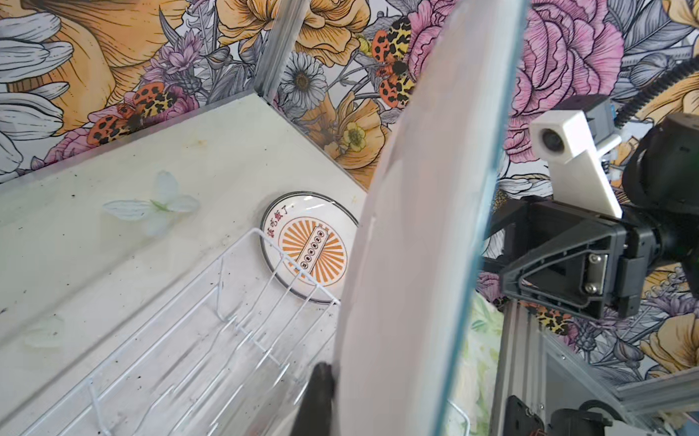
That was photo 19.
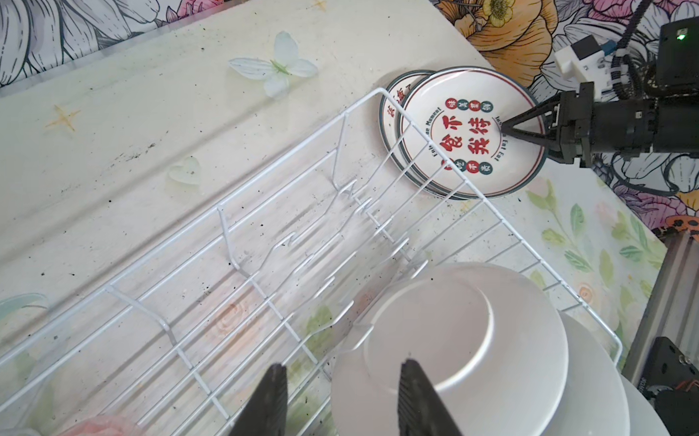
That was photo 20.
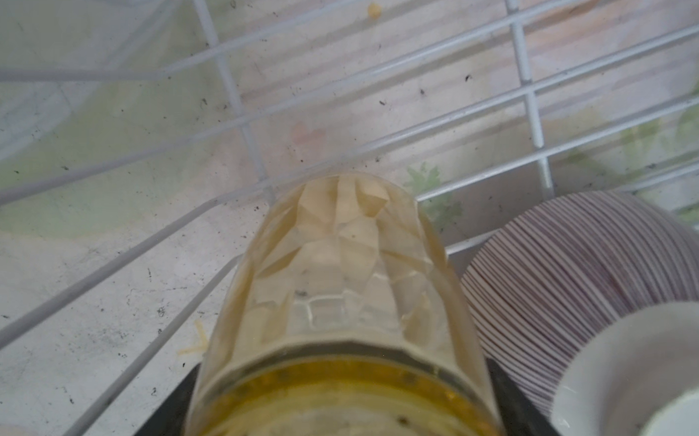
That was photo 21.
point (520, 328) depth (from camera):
0.12 m
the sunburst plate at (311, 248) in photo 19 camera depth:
0.56 m
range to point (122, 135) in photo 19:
0.53 m
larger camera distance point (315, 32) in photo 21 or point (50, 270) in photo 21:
point (50, 270) in photo 21
